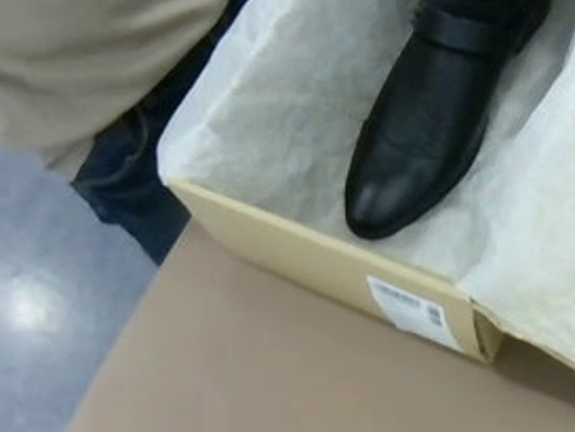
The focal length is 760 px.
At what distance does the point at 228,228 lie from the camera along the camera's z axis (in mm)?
504

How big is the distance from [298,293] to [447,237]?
11.5cm

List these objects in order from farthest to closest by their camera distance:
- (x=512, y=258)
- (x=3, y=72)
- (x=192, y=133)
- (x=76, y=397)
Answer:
(x=76, y=397)
(x=3, y=72)
(x=192, y=133)
(x=512, y=258)

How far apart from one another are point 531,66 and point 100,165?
46.4 centimetres

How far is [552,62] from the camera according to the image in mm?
569

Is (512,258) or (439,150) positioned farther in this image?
(439,150)

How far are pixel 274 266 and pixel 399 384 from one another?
12.0cm

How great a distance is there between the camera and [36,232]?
196.1cm

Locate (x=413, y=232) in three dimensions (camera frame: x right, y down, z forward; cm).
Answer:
(9.0, 1.2, 54.1)

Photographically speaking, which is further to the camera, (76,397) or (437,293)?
(76,397)

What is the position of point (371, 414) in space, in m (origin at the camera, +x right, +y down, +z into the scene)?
(0.055, 0.131, 0.494)

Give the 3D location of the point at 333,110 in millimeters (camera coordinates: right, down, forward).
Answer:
(33, -77, 557)

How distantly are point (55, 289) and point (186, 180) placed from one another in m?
1.493

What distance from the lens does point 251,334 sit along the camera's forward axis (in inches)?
21.59

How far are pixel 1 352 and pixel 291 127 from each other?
1.538 metres

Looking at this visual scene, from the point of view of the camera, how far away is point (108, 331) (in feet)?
5.749

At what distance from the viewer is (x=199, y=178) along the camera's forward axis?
1.588 ft

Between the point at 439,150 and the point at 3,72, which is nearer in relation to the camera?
the point at 439,150

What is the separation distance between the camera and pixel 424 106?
1.698ft

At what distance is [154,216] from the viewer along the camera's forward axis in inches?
35.14

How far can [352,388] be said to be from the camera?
506 millimetres

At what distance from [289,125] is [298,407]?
0.637 ft

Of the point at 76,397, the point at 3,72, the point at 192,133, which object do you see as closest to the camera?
the point at 192,133
